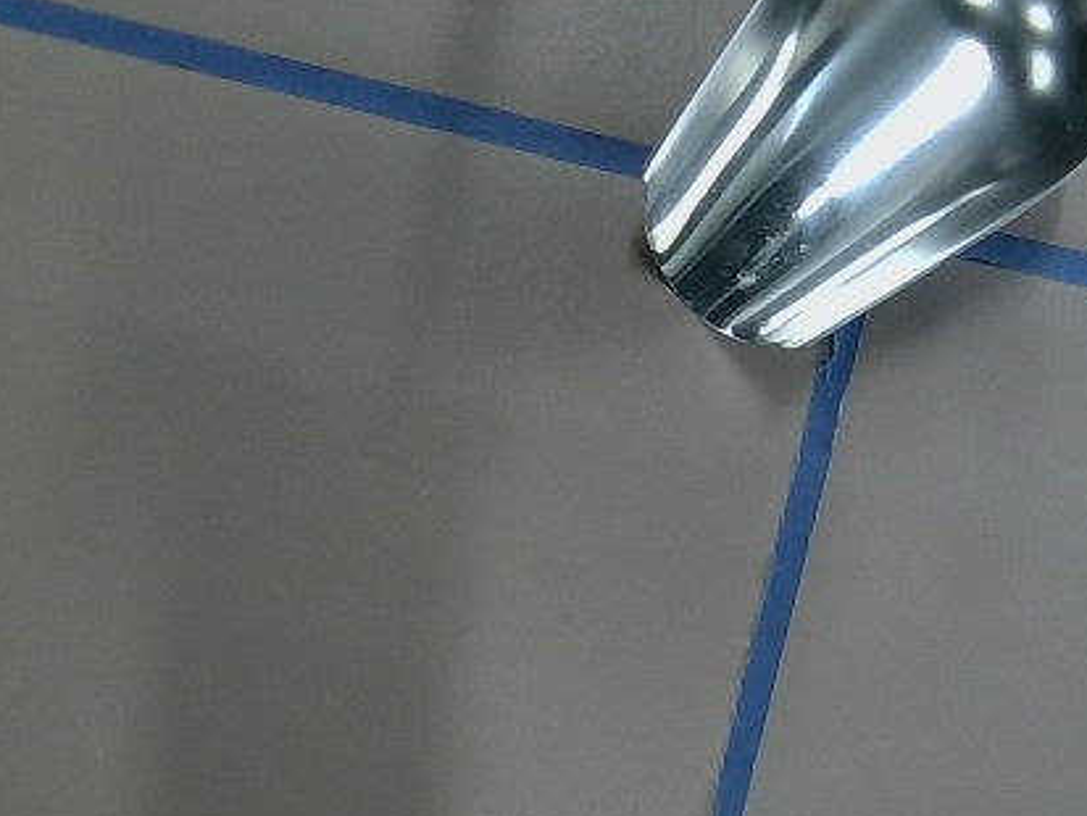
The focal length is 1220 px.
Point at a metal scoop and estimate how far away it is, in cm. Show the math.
Pixel: (940, 56)
Opposite edges: (759, 3), (1033, 203)
Span in pixels = √((1033 - 759)² + (203 - 3)²) = 339 px
Physical span ≈ 9.4 cm
Depth = focal length × physical span / span in pixels = 1220 × 9.4 / 339 = 33.8 cm
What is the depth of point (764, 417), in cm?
37.0
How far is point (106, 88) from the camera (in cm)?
36.0
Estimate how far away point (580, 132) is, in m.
0.36
